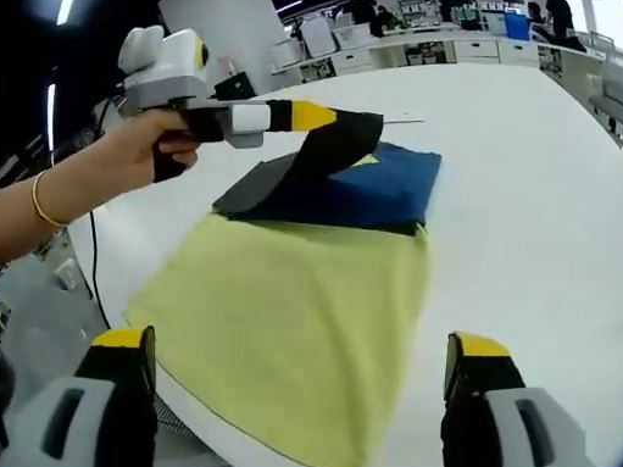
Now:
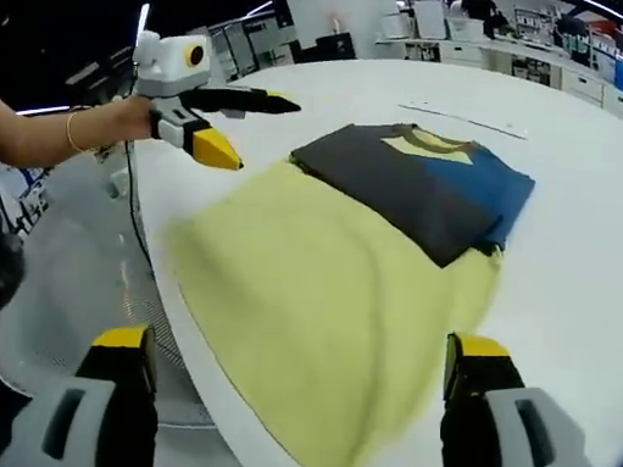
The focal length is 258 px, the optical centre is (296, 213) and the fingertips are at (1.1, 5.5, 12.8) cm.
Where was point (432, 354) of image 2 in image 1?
[388, 335]
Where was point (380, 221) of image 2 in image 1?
[307, 236]
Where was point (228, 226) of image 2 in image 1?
[178, 288]
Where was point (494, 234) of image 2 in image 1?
[413, 214]
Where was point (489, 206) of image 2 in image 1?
[402, 191]
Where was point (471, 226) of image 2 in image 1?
[389, 214]
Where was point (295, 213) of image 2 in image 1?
[232, 258]
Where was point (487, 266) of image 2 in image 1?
[413, 246]
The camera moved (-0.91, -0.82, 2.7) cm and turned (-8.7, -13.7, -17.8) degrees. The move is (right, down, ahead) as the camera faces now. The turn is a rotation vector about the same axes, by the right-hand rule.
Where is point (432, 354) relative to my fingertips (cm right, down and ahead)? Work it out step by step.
In image 1: (388, 335)
Lens distortion: too large to triangulate
Depth by eye ≈ 14.7 cm
Right of the camera ≈ 9.8 cm
Down from the camera ≈ 10.2 cm
From the fingertips = (right, down, depth) - fingertips = (9.8, 10.2, 14.7) - (1.1, 5.5, 12.8) = (8.7, 4.7, 1.9) cm
Between the fingers? no
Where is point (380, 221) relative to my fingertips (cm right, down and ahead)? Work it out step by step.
In image 1: (307, 236)
Lens distortion: too large to triangulate
Depth by eye ≈ 26.2 cm
Right of the camera ≈ 9.0 cm
Down from the camera ≈ 0.9 cm
From the fingertips = (right, down, depth) - fingertips = (9.0, 0.9, 26.2) - (1.1, 5.5, 12.8) = (7.9, -4.6, 13.4) cm
Between the fingers? no
